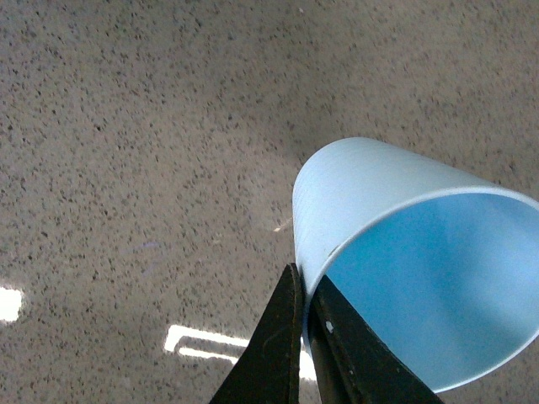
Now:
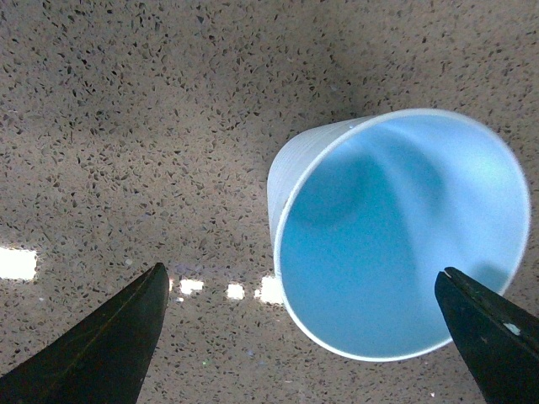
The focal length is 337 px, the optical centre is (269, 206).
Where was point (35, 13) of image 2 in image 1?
[172, 202]
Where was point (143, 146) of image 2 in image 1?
[223, 286]
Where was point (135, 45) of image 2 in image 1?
[229, 223]
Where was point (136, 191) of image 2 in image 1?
[212, 316]
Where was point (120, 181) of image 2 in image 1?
[202, 309]
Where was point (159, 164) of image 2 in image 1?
[231, 299]
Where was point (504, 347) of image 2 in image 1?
on the gripper
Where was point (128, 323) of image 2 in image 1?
on the gripper
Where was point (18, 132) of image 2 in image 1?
[143, 272]
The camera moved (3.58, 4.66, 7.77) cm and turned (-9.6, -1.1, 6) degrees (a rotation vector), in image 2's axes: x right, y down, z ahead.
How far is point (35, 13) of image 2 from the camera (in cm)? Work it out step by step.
Match in image 1: (172, 202)
Lens distortion: small
Without the rotation = (172, 202) rotated by (9.6, 1.1, -6) degrees = (175, 155)
Disparity in y = 155 - 13 = 142 px
Pixels from centre = 155 - 206 = -51 px
Depth = (focal length * move down - pixels from centre * move ahead) / disparity = (337 * 4.66 - (-51) * 7.77) / 142 = (1570.42 - (-396.27)) / 142 = 1966.69 / 142 = 13.8 cm
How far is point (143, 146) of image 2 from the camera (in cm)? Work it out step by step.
Match in image 1: (223, 286)
Lens distortion: small
Without the rotation = (223, 286) rotated by (9.6, 1.1, -6) degrees = (236, 232)
Disparity in x = 236 - 143 = 93 px
Pixels from centre = 236 - 269 = -33 px
Depth = (focal length * move right - pixels from centre * move ahead) / disparity = (337 * 3.58 - (-33) * 7.77) / 93 = (1206.46 - (-256.41)) / 93 = 1462.87 / 93 = 15.7 cm
